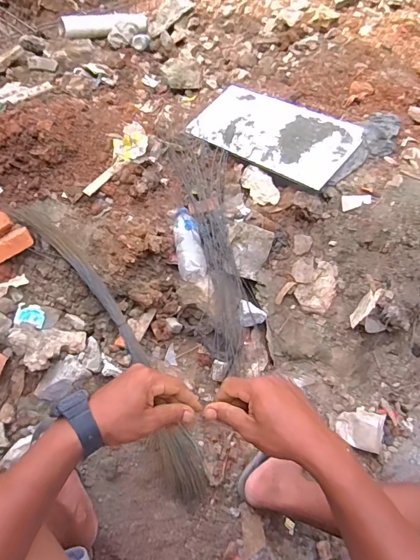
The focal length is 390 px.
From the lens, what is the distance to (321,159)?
1.105m

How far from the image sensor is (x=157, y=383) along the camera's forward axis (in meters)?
0.454

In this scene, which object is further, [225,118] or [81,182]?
[225,118]

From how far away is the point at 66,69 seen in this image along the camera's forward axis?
5.367 ft

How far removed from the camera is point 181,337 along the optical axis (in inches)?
39.65

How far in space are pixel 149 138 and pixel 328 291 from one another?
0.691 meters

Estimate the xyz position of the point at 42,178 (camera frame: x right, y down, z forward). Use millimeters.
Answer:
(-496, -301, 1127)

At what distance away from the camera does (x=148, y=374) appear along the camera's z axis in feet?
1.489

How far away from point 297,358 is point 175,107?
3.403 ft

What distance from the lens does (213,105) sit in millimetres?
1339

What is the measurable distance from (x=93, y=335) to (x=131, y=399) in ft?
1.892

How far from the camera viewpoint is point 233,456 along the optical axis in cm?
90.9

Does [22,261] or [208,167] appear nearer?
[22,261]

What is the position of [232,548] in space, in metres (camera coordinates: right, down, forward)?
(0.045, 0.562, 0.840)

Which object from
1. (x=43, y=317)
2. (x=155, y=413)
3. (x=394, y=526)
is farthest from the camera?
(x=43, y=317)

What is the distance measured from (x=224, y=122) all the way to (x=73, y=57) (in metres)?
0.868

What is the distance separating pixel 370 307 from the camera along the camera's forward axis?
95.7 centimetres

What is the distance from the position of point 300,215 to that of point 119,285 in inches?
21.09

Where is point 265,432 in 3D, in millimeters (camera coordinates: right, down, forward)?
(58, 162, 425)

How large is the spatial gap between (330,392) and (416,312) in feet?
0.962

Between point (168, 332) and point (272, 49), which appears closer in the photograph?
point (168, 332)

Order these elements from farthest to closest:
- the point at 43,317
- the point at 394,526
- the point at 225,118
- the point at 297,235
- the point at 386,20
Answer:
the point at 386,20, the point at 225,118, the point at 297,235, the point at 43,317, the point at 394,526

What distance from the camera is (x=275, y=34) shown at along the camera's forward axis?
1.609m
